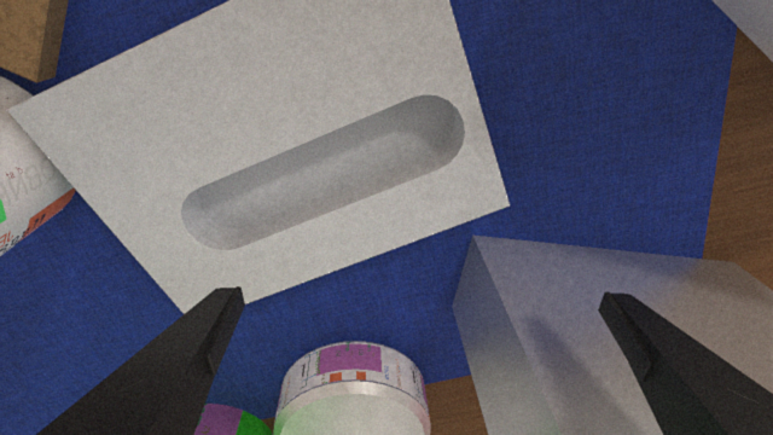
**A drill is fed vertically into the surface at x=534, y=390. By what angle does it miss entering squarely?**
about 89 deg

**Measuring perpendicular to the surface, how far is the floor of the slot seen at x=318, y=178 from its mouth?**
about 1.8 cm

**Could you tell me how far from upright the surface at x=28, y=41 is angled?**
about 90 deg

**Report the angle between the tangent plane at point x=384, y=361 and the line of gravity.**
about 0 deg

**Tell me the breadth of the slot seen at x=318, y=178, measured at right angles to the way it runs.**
about 3.0 cm

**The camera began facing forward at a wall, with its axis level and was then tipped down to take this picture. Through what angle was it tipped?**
about 61 deg

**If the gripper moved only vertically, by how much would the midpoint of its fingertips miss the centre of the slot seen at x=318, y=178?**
about 3.7 cm

